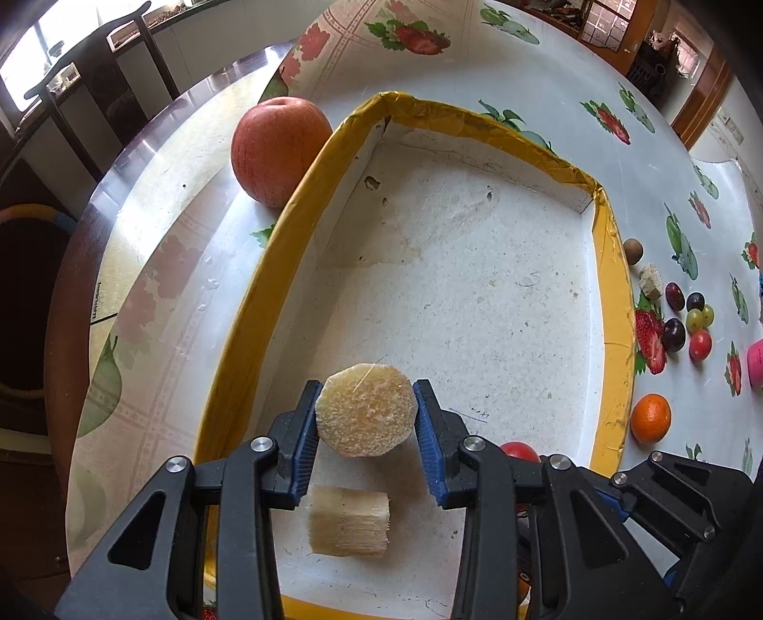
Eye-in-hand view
how wide the pale cut chunk at <366, 408> is in millimetres? Digits only.
35
Which one is more distant from the lens: the red apple at <276, 140> or the pale cut chunk at <366, 408>?
red apple
